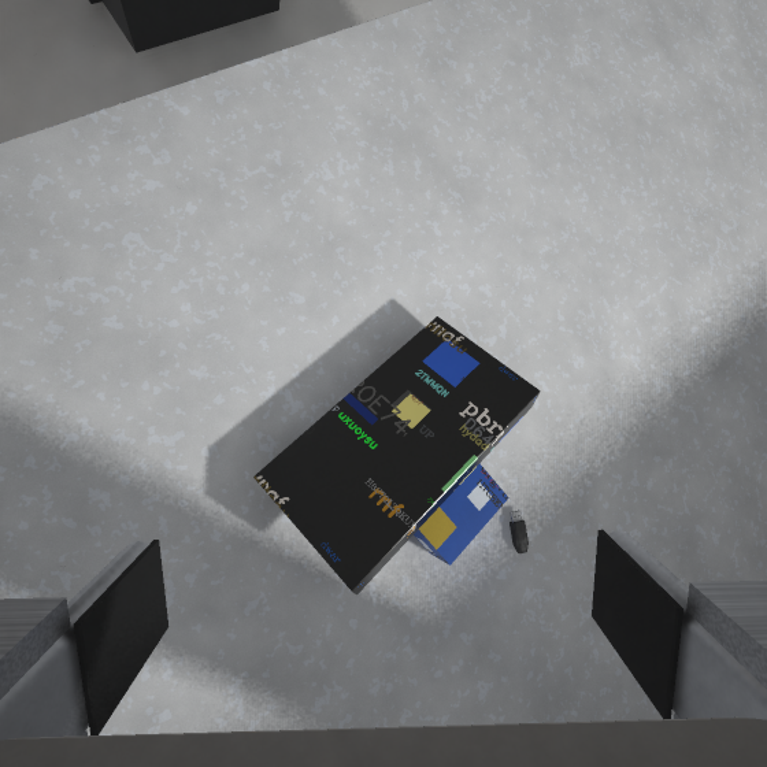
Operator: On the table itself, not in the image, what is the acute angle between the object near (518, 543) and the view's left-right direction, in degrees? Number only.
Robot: 82
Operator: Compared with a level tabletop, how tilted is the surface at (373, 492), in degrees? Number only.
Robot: 28
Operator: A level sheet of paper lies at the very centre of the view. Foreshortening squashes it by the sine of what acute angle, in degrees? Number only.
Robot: 72
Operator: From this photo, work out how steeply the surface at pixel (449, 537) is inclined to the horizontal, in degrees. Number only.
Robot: 0
